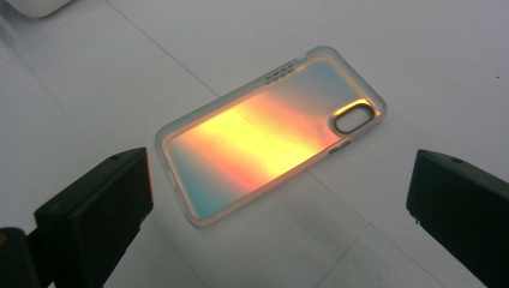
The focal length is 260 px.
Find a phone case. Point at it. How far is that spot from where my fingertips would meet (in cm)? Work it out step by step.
Where the fingertips would meet: at (274, 159), depth ≈ 11.2 cm
Phone case: at (240, 144), depth ≈ 18.1 cm
Forward = object depth − fingertip depth = 18.1 − 11.2 = 6.9 cm
Right of the fingertips ≈ -1.8 cm
Down from the fingertips ≈ -0.6 cm
Distance = √(forward² + right² + down²) = √(6.9² + (-1.8)² + (-0.6)²) = 7.2 cm
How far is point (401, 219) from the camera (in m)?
0.154
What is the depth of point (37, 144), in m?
0.197
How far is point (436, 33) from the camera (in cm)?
20.2
